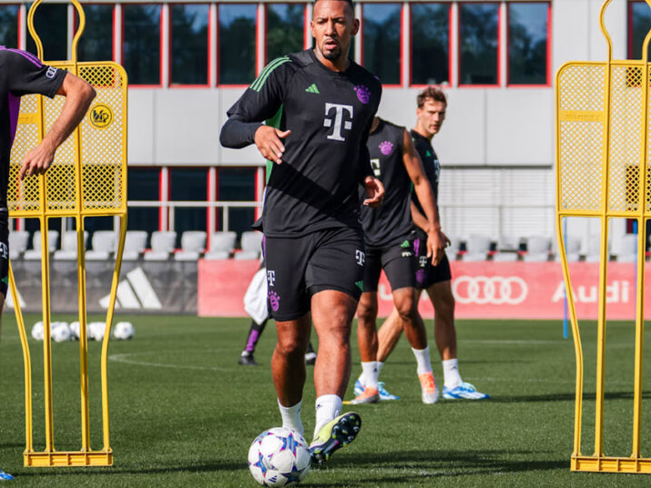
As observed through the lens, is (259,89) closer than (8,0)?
Yes

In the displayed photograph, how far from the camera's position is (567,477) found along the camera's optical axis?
39.6 feet

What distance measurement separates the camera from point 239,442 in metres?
14.6

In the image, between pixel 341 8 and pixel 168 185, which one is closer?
pixel 341 8

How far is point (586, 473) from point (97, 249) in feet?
146

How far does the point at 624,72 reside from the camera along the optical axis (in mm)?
12447

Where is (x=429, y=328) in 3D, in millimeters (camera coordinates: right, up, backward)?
(1740, -1412, -40480)

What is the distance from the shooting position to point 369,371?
1914cm

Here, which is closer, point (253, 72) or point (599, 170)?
point (599, 170)

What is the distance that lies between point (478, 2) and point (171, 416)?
46708mm

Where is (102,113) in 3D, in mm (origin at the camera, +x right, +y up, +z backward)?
(-1178, 690, -12743)

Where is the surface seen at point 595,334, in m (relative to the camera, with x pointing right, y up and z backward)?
(4.24, -1.42, -37.90)

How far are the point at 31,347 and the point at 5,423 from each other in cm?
1628

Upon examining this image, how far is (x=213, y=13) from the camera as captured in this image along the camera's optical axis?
212ft

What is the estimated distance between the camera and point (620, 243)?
181ft

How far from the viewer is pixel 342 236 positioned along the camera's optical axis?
1203 cm

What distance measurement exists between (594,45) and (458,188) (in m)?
5.22

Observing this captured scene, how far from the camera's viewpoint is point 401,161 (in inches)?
751

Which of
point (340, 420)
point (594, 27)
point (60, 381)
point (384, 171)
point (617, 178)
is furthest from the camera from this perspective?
point (594, 27)

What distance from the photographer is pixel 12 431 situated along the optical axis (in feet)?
50.9

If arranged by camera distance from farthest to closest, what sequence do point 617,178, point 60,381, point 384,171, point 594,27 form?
point 594,27 → point 60,381 → point 384,171 → point 617,178

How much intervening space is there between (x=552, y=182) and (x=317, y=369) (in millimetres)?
51832

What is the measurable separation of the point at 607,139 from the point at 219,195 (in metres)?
52.9
